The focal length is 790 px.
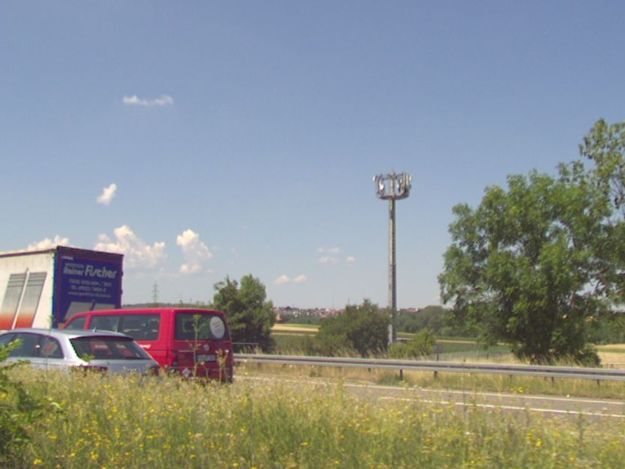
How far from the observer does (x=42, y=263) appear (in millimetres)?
24988

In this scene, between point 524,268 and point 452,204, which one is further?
point 452,204

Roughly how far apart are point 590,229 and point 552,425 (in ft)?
47.0

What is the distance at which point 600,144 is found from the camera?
24.5m

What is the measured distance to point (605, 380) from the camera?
22.1 m

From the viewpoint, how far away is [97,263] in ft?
80.6

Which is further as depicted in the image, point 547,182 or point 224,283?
point 224,283

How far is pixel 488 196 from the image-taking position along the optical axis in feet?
87.7

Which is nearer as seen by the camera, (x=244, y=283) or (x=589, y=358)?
(x=589, y=358)

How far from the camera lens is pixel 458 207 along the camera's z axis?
28258 mm

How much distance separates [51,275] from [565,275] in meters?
16.3

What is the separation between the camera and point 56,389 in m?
6.51

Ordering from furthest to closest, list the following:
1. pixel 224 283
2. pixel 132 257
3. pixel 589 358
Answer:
1. pixel 224 283
2. pixel 589 358
3. pixel 132 257

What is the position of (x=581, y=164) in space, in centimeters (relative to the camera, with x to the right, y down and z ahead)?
(865, -212, 2581)

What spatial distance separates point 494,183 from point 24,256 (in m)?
15.8

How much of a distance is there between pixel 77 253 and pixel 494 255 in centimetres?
1356

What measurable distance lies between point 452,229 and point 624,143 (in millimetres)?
6418

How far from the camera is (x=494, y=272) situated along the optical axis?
2649 cm

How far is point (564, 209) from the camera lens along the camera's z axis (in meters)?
27.1

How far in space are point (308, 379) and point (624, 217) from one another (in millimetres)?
23342

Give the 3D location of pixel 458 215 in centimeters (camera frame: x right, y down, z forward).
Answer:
(517, -64, 2838)

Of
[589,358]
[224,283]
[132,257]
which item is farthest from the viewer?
[224,283]

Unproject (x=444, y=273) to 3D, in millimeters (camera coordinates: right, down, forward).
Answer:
(4825, 1426, 28873)
